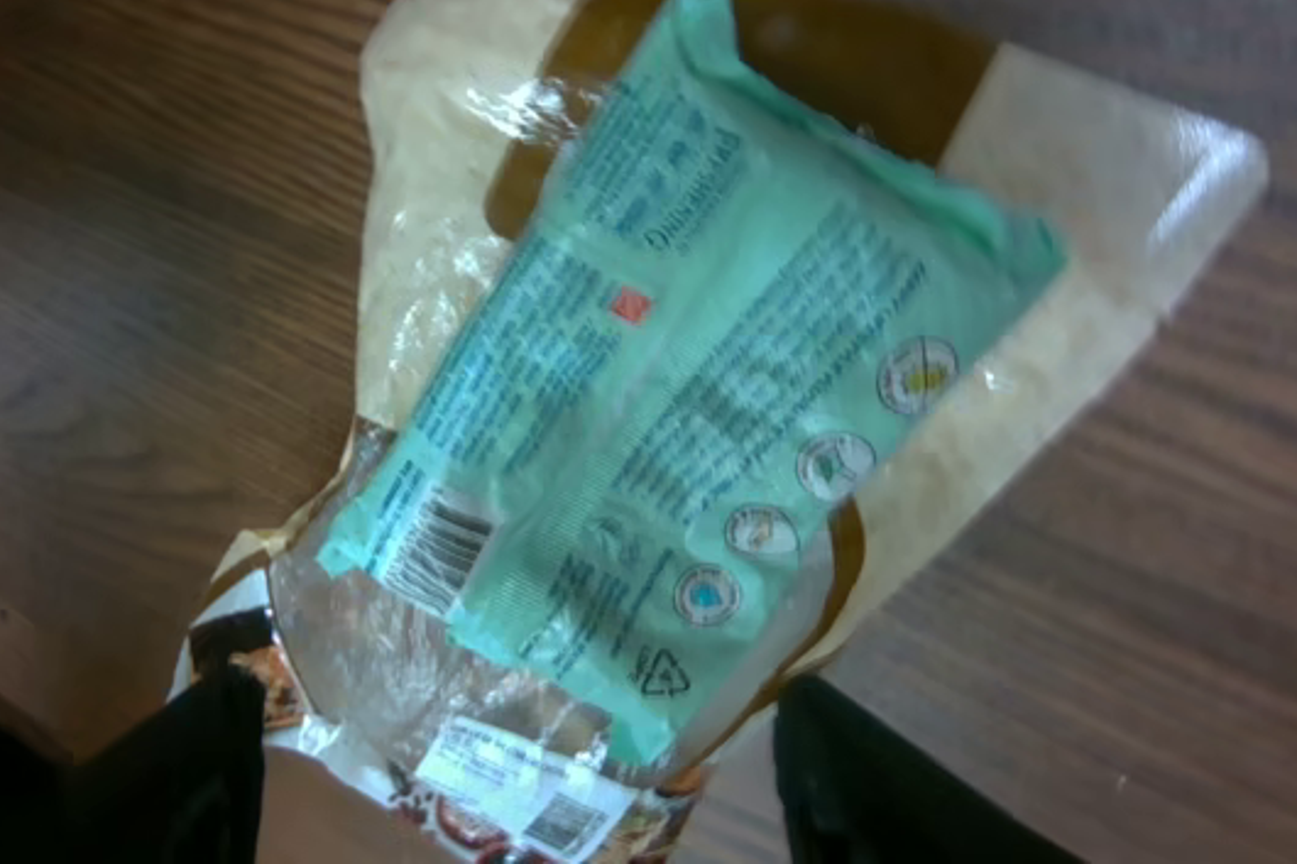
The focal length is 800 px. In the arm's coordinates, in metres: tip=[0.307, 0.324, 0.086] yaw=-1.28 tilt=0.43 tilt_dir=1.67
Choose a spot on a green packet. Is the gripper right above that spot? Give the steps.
Green packet: at (703, 385)
Where the gripper would land: (665, 518)
Gap right in the image ≈ 0.006 m
Gap up in the image ≈ 0.025 m
Image right, in the arm's axes = (cos(yaw), sin(yaw)) = (cos(-1.28), sin(-1.28)) = (0.287, -0.958)
Image up, in the arm's axes = (-sin(yaw), cos(yaw)) = (0.958, 0.287)
Move = gap right × image right + gap up × image up = 0.006 × (0.287, -0.958) + 0.025 × (0.958, 0.287) = (0.026, 0.001) m
Goal = tip + move = (0.307, 0.324) + (0.026, 0.001) = (0.333, 0.325) m
Length of the move = √(0.026² + 0.001²) = 0.026 m
Lined up (within 0.02 m)? 0.026 ≥ 0.02, so no
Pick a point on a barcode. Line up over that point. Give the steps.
Barcode: at (422, 544)
Where the gripper would land: (665, 518)
Gap right in the image ≈ -0.039 m
Gap up in the image ≈ -0.006 m
Image right, in the arm's axes = (cos(yaw), sin(yaw)) = (cos(-1.28), sin(-1.28)) = (0.287, -0.958)
Image up, in the arm's axes = (-sin(yaw), cos(yaw)) = (0.958, 0.287)
Move = gap right × image right + gap up × image up = -0.039 × (0.287, -0.958) + (-0.006) × (0.958, 0.287) = (-0.017, 0.036) m
Goal = tip + move = (0.307, 0.324) + (-0.017, 0.036) = (0.290, 0.360) m
Length of the move = √((-0.017)² + 0.036²) = 0.040 m
Lined up before the move (within 0.02 m)? 0.040 ≥ 0.02, so no
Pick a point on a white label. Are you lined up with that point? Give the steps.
White label: at (544, 804)
Where the gripper would land: (665, 518)
Gap right in the image ≈ -0.028 m
Gap up in the image ≈ -0.089 m
Image right, in the arm's axes = (cos(yaw), sin(yaw)) = (cos(-1.28), sin(-1.28)) = (0.287, -0.958)
Image up, in the arm's axes = (-sin(yaw), cos(yaw)) = (0.958, 0.287)
Move = gap right × image right + gap up × image up = -0.028 × (0.287, -0.958) + (-0.089) × (0.958, 0.287) = (-0.093, 0.001) m
Goal = tip + move = (0.307, 0.324) + (-0.093, 0.001) = (0.214, 0.325) m
Length of the move = √((-0.093)² + 0.001²) = 0.093 m
Lined up (within 0.02 m)? 0.093 ≥ 0.02, so no
